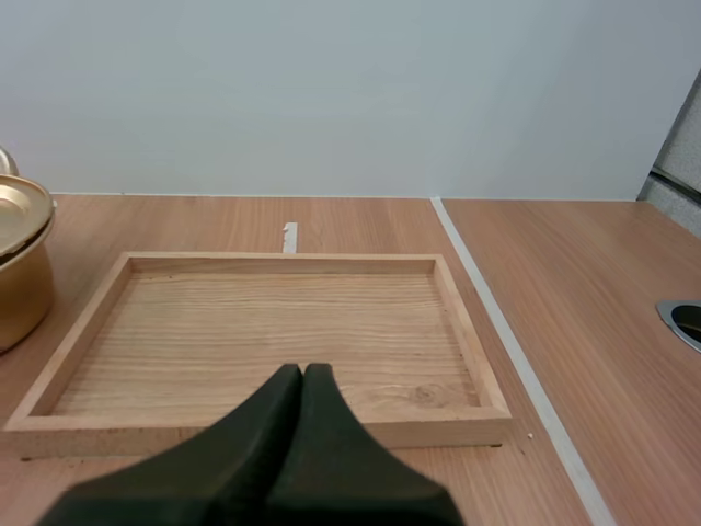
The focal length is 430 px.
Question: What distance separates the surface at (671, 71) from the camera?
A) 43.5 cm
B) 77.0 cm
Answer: A

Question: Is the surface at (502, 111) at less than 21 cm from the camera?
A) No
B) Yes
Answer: A

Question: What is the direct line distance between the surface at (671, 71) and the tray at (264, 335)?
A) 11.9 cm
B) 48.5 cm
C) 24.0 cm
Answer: B

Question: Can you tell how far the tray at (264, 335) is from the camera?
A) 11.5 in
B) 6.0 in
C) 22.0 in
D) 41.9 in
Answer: A

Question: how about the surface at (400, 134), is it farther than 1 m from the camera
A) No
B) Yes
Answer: A

